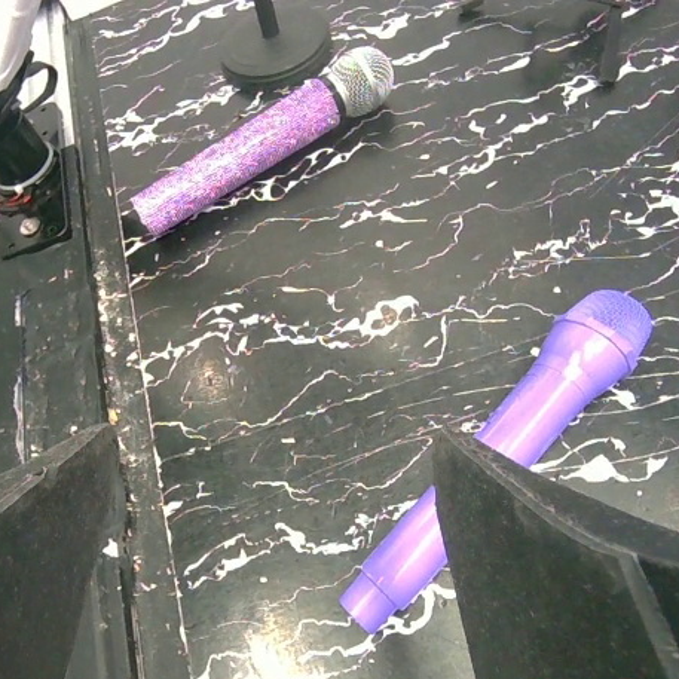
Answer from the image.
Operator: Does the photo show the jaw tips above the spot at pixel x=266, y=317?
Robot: No.
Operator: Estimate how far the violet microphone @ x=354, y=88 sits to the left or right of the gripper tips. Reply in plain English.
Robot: My estimate is 62 mm to the right.
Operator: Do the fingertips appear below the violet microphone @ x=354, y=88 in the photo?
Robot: Yes.
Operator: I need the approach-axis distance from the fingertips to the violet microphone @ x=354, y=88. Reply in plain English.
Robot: 385 mm forward.
